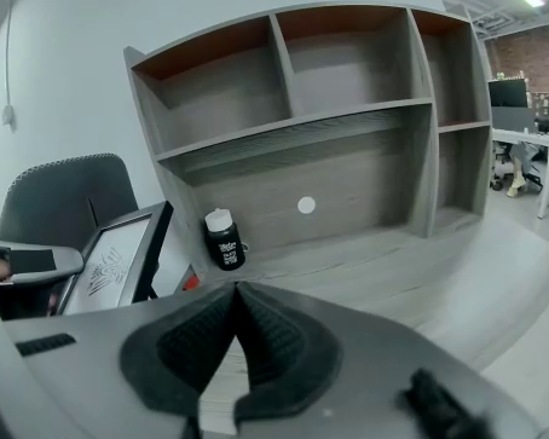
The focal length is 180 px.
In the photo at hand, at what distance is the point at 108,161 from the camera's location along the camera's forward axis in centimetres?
29.0

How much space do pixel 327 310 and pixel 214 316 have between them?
0.055 m

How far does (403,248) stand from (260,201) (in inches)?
15.56

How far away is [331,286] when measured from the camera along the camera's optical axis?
39.3cm

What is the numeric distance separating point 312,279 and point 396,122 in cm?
45.3

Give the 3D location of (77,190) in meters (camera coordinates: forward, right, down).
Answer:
(0.215, -0.358, -0.042)

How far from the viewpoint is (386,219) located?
0.556 meters

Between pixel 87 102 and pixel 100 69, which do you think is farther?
pixel 87 102

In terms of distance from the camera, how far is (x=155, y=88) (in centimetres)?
31.2

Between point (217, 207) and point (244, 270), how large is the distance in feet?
0.633

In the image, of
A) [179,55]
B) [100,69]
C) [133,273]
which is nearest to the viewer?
[133,273]

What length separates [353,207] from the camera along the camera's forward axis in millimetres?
532

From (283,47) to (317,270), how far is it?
0.471 meters

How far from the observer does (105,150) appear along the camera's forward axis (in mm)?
397

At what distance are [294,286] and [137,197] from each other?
0.525 m

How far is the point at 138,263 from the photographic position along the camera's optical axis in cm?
11.8

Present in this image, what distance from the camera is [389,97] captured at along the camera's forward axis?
400 millimetres

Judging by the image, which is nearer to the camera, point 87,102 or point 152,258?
point 152,258

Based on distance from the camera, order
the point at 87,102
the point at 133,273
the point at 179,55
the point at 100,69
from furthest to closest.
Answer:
the point at 87,102, the point at 100,69, the point at 179,55, the point at 133,273

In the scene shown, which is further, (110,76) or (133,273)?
(110,76)

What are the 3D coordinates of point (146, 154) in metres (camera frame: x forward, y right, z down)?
(0.421, -0.364, -0.184)

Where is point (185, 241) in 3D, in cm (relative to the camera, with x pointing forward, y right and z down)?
(40.3, -20.9, 5.7)

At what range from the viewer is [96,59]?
264mm
